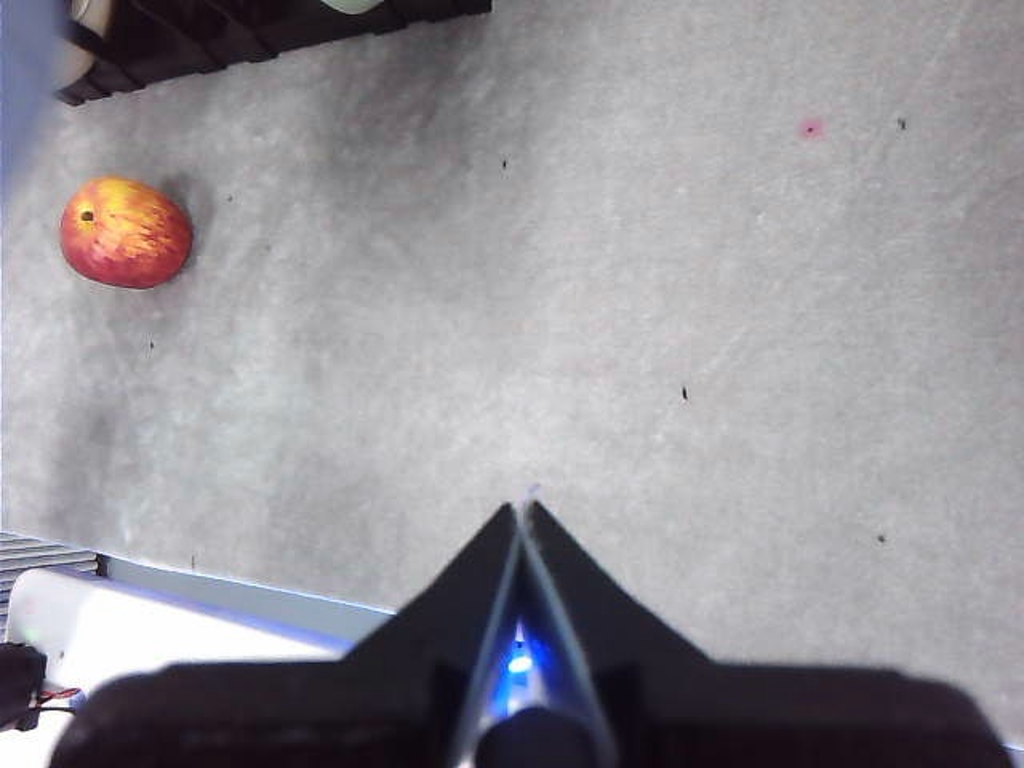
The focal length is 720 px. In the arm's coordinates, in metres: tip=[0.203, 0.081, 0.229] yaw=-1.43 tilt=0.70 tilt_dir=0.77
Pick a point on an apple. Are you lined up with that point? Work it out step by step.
Apple: pixel (127, 236)
Where the gripper would land if it went straight down: (737, 518)
Gap right in the image ≈ -0.365 m
Gap up in the image ≈ 0.172 m
Image right, in the arm's axes = (cos(yaw), sin(yaw)) = (cos(-1.43), sin(-1.43)) = (0.140, -0.990)
Image up, in the arm's axes = (-sin(yaw), cos(yaw)) = (0.990, 0.140)
Move = gap right × image right + gap up × image up = -0.365 × (0.140, -0.990) + 0.172 × (0.990, 0.140) = (0.119, 0.385) m
Target = tip + move = (0.203, 0.081) + (0.119, 0.385) = (0.322, 0.466) m
Length of the move = √(0.119² + 0.385²) = 0.403 m
Lined up (within 0.02 m)? 0.403 ≥ 0.02, so no
